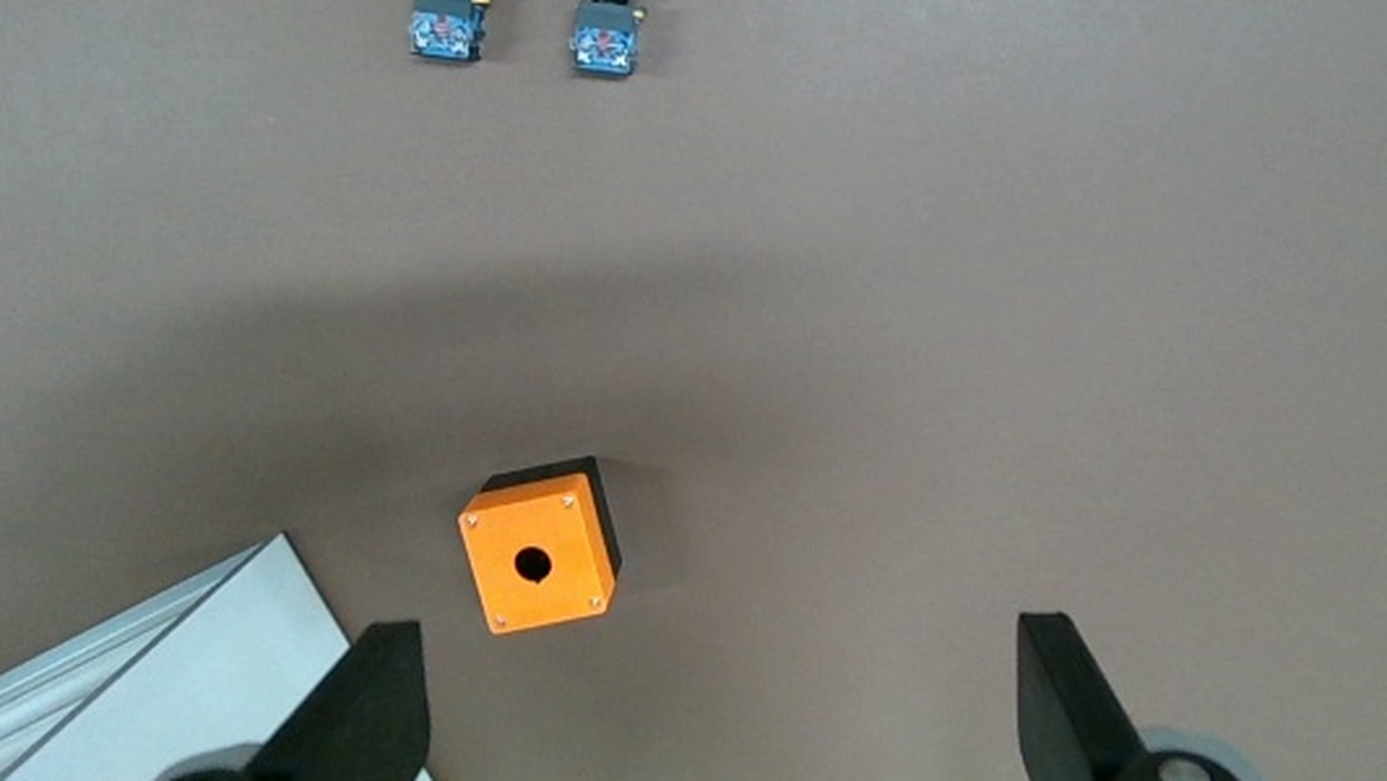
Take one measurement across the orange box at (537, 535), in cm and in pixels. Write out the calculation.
Physical size ~ 9.3 cm
Endpoints: (522, 472), (559, 621)
Size in pixels = sqrt((559 - 522)**2 + (621 - 472)**2) = 154 px
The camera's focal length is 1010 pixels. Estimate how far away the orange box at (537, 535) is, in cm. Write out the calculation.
Depth = focal length * physical size / size in pixels = 1010 * 9.3 / 154 = 61.0 cm
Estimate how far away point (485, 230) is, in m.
0.62
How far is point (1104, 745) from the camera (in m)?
0.11
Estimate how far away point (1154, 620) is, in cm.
66.7
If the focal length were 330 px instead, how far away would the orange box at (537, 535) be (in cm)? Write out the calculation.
Depth = focal length * physical size / size in pixels = 330 * 9.3 / 154 = 19.9 cm
